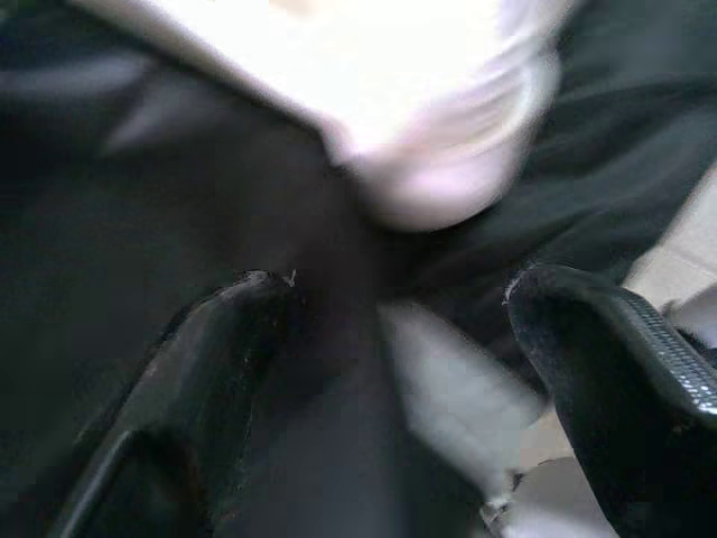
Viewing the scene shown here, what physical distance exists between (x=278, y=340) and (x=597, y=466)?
0.205 ft

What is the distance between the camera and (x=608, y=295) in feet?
0.236

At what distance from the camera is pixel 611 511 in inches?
2.67

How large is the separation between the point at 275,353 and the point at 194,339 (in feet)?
0.103

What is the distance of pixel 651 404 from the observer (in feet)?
0.200

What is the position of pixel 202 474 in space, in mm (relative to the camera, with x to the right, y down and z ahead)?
(-22, 28, 61)

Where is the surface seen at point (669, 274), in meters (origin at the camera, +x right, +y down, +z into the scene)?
(0.102, 0.002, 0.150)

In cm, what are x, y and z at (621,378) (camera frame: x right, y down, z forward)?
(3.8, 1.6, 6.6)

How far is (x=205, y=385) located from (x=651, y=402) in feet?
0.200

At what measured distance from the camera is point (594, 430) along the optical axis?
73mm

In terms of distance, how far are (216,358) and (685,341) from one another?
0.067m

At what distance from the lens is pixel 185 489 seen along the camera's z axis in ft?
0.194

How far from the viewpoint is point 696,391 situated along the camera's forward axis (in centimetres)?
5.6

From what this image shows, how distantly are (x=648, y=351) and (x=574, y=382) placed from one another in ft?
0.055

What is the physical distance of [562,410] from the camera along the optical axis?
0.082 metres

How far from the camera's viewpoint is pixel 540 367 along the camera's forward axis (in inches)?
3.57

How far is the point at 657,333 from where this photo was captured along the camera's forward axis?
0.213ft
